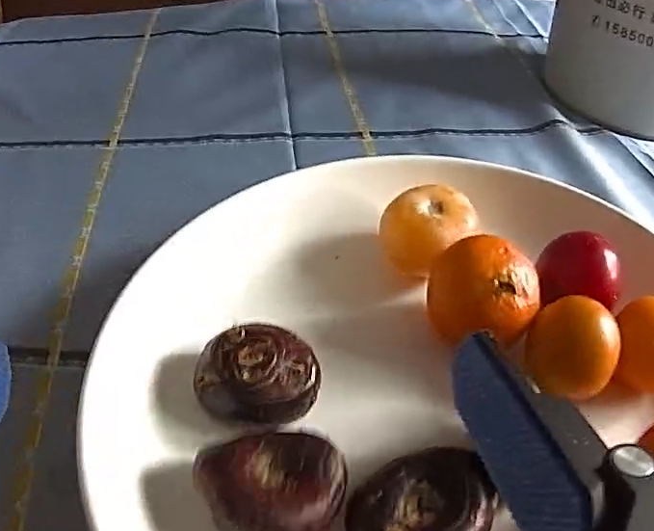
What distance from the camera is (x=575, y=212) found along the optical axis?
269mm

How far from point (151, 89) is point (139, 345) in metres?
0.253

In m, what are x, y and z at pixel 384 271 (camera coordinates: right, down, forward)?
(0.026, 0.003, 0.262)

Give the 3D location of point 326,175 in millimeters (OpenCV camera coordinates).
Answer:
(0, -41, 268)

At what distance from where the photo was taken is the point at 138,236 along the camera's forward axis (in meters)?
0.280

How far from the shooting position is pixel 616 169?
35.6cm

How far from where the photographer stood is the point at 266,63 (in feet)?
1.409

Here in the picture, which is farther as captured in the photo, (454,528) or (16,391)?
(16,391)

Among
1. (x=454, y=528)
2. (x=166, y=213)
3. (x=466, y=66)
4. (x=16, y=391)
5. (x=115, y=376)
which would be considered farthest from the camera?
(x=466, y=66)

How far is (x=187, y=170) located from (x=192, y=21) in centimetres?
22.6

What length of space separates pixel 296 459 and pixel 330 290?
9.5 cm

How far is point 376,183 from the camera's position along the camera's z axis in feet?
0.907

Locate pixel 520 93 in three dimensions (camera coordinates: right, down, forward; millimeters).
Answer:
(150, -124, 420)

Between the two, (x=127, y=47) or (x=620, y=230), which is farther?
(x=127, y=47)

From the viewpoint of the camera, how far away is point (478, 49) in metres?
0.472

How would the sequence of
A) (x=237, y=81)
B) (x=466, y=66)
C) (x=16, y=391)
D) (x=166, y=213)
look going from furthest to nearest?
1. (x=466, y=66)
2. (x=237, y=81)
3. (x=166, y=213)
4. (x=16, y=391)

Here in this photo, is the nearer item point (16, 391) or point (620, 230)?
point (16, 391)

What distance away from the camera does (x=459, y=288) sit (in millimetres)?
213

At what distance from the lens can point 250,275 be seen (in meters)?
0.244

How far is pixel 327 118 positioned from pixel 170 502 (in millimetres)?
273

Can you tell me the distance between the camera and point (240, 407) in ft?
0.615

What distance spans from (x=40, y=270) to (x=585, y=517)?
252 millimetres

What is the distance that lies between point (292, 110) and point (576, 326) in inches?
9.76
